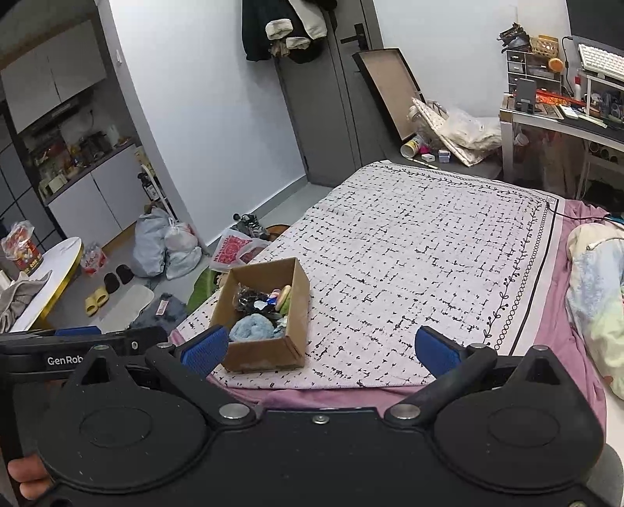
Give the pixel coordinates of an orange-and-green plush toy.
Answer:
[285, 298]

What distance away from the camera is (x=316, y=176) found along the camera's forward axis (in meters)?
2.044

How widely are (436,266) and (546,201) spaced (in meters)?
0.428

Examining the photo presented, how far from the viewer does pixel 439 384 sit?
6.6 centimetres

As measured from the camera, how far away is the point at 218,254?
1.471 metres

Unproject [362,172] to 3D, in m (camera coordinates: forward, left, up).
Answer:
(0.979, -0.145, 0.295)

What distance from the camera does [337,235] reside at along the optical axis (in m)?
0.744

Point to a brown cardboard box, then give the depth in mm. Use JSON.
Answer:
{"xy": [265, 357], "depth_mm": 455}

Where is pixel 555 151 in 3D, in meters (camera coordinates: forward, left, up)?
(0.774, -0.878, 0.398)

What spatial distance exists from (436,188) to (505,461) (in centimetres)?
86.3

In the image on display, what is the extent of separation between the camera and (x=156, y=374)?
7.0 cm

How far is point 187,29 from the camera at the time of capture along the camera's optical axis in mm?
1049

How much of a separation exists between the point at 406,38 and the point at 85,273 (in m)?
2.850

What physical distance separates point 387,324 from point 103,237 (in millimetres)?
2585

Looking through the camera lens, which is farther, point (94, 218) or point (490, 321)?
point (94, 218)

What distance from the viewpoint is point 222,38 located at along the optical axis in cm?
121.7

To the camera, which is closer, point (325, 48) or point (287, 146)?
point (325, 48)

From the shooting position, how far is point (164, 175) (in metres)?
1.376

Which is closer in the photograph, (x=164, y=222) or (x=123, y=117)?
(x=164, y=222)
